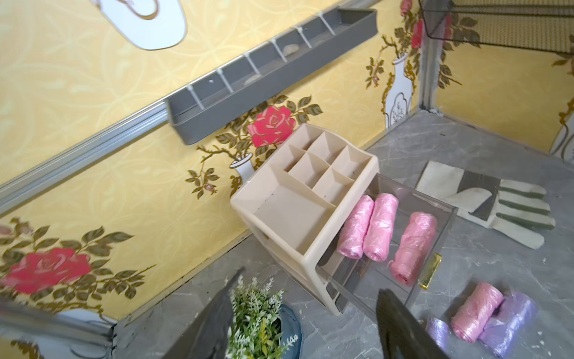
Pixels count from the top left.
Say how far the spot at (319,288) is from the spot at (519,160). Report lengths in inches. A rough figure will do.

24in

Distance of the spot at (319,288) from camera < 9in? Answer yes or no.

no

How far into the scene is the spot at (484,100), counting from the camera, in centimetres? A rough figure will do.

64cm

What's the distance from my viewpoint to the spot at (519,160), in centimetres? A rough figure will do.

54cm

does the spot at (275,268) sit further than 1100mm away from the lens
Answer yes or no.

no

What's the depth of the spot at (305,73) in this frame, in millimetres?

385mm

